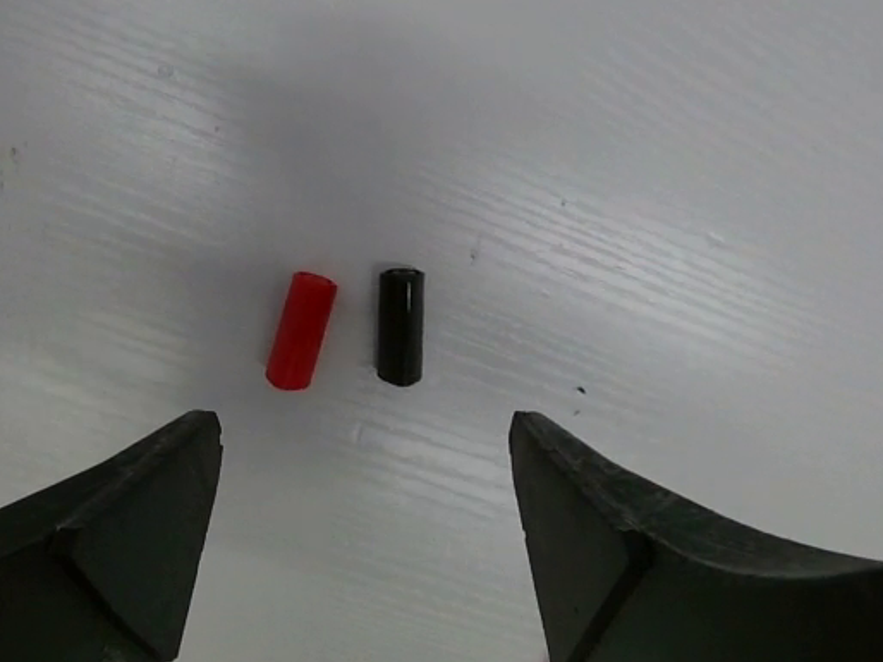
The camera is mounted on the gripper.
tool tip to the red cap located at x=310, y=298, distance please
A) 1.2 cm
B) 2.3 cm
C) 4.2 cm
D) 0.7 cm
C) 4.2 cm
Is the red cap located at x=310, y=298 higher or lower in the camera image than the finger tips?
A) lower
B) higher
B) higher
